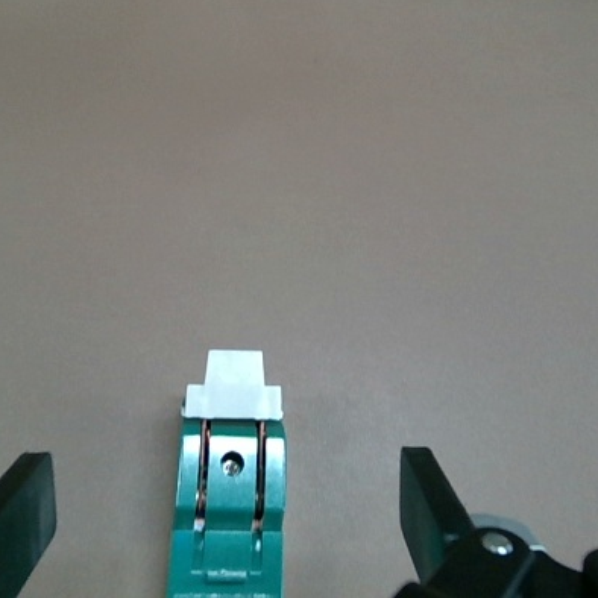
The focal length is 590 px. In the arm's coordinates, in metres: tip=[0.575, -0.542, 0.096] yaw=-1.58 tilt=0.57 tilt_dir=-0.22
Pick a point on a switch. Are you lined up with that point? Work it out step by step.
Switch: at (232, 495)
Where the gripper would land: (220, 479)
Gap right in the image ~ 0.005 m
Gap up in the image ~ -0.005 m
Image right, in the arm's axes = (cos(yaw), sin(yaw)) = (cos(-1.58), sin(-1.58)) = (-0.009, -1.000)
Image up, in the arm's axes = (-sin(yaw), cos(yaw)) = (1.000, -0.009)
Move = gap right * image right + gap up * image up = 0.005 * (-0.009, -1.000) + (-0.005) * (1.000, -0.009) = (-0.005, -0.005) m
Target = tip + move = (0.575, -0.542) + (-0.005, -0.005) = (0.570, -0.547) m
Distance to move = sqrt((-0.005)**2 + (-0.005)**2) = 0.007 m
Lined up (within 0.02 m)? 0.007 < 0.02, so yes
